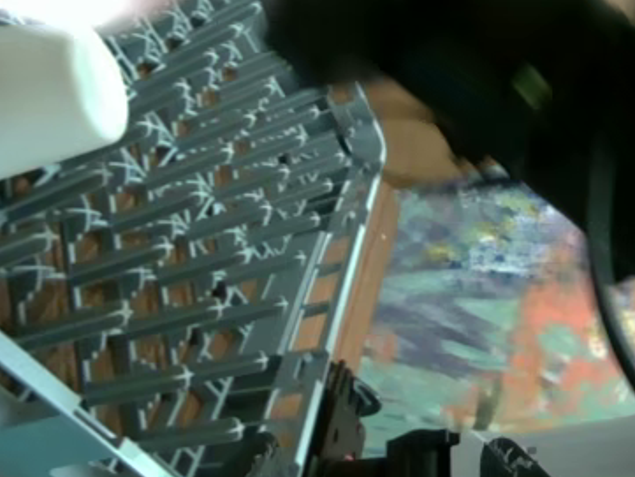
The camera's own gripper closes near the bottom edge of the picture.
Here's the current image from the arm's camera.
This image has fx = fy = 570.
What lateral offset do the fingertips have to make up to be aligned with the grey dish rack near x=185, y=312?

127 mm to the left

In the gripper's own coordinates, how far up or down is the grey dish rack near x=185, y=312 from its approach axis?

119 mm down

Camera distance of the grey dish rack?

364 mm

